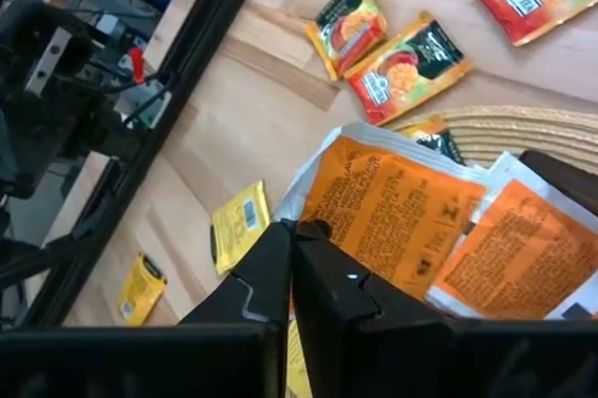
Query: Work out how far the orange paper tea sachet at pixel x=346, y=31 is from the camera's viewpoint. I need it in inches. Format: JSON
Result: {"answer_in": 13.0}
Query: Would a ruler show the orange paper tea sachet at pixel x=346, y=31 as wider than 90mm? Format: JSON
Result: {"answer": false}
